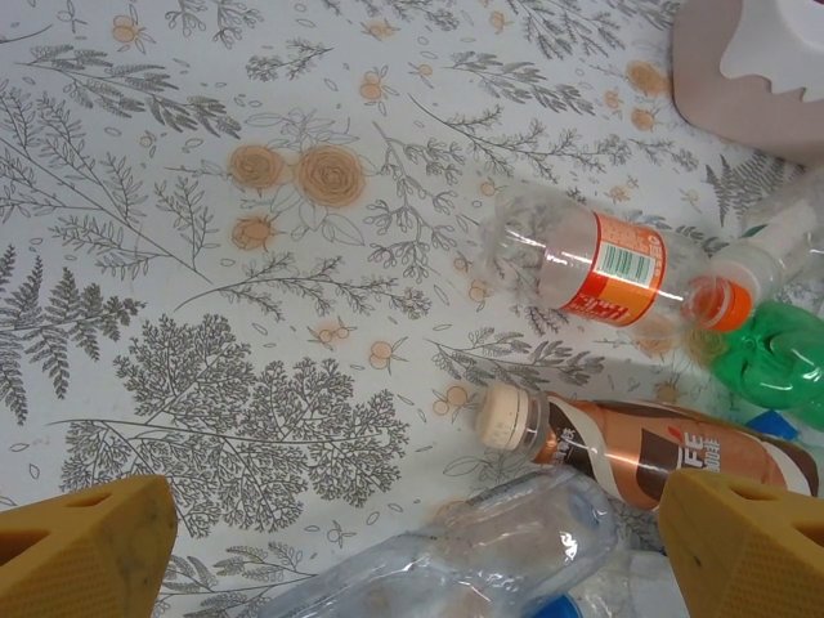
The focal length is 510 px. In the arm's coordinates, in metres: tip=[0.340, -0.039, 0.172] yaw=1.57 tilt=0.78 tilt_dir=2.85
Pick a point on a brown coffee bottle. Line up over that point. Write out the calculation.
Brown coffee bottle: pixel (644, 451)
Spot straight below the gripper: (325, 477)
Offset right in the picture ≈ 0.146 m
Offset up in the picture ≈ 0.010 m
Picture right, in the arm's axes = (cos(yaw), sin(yaw)) = (cos(1.57), sin(1.57)) = (0.001, 1.000)
Picture up, in the arm's axes = (-sin(yaw), cos(yaw)) = (-1.000, 0.001)
Move = offset right * picture right + offset up * picture up = 0.146 * (0.001, 1.000) + 0.010 * (-1.000, 0.001) = (-0.010, 0.146) m
New position = tip + move = (0.340, -0.039) + (-0.010, 0.146) = (0.330, 0.107) m
Distance to move = sqrt((-0.010)^2 + 0.146^2) = 0.146 m
Lined up already (within 0.02 m)? 0.146 >= 0.02, so no
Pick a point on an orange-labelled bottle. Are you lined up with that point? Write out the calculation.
Orange-labelled bottle: pixel (580, 264)
Spot straight below the gripper: (325, 477)
Offset right in the picture ≈ 0.119 m
Offset up in the picture ≈ 0.101 m
Picture right, in the arm's axes = (cos(yaw), sin(yaw)) = (cos(1.57), sin(1.57)) = (0.001, 1.000)
Picture up, in the arm's axes = (-sin(yaw), cos(yaw)) = (-1.000, 0.001)
Move = offset right * picture right + offset up * picture up = 0.119 * (0.001, 1.000) + 0.101 * (-1.000, 0.001) = (-0.101, 0.119) m
New position = tip + move = (0.340, -0.039) + (-0.101, 0.119) = (0.239, 0.080) m
Distance to move = sqrt((-0.101)^2 + 0.119^2) = 0.156 m
Lined up (within 0.02 m)? 0.156 >= 0.02, so no
